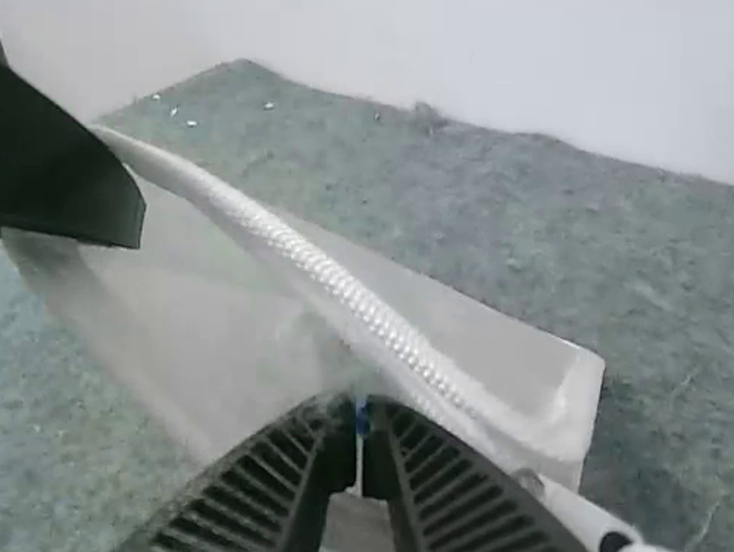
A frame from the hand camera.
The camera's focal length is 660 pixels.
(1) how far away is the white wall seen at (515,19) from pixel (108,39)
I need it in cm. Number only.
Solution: 56
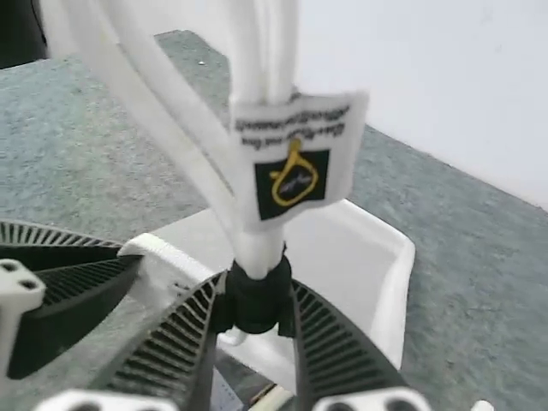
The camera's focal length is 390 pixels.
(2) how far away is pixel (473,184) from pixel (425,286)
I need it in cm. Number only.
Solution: 18
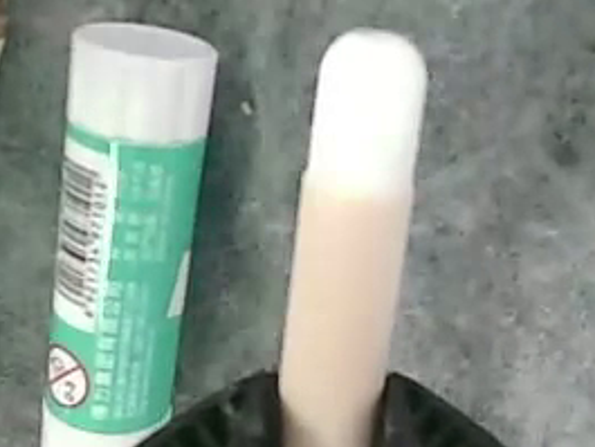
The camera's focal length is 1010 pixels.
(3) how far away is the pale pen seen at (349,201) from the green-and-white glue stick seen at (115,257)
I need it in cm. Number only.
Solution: 5
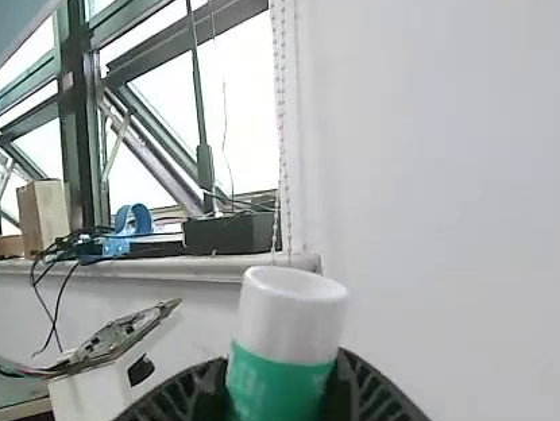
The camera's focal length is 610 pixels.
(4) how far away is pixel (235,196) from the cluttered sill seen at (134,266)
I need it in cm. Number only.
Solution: 20
